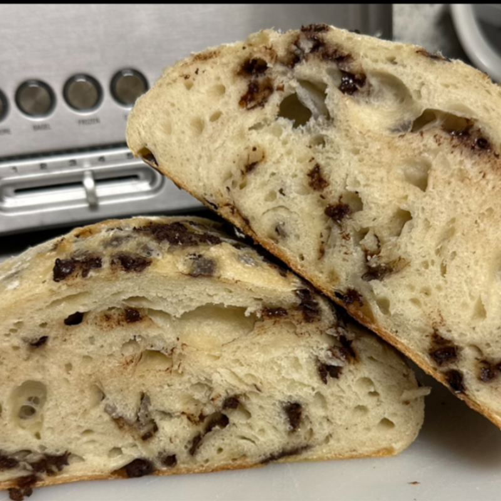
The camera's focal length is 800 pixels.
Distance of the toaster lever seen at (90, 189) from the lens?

41.8 centimeters

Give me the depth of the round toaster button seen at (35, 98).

40.5 centimeters

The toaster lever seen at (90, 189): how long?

2.0 centimeters

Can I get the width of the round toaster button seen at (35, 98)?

2.0 centimeters

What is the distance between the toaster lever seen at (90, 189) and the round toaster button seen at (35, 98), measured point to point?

5.3 centimeters

